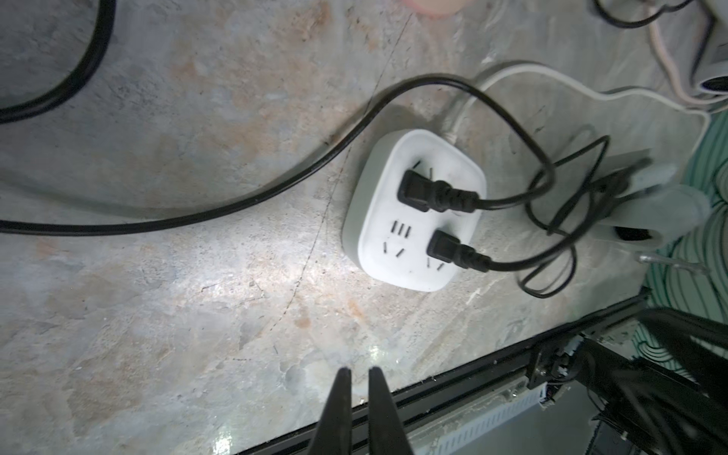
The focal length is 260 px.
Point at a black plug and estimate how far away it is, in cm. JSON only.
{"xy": [425, 195], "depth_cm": 15.4}
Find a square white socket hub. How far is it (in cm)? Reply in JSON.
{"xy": [388, 229], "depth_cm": 16.8}
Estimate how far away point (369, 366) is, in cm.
23.3
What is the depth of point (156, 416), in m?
0.162
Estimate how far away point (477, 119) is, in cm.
21.4
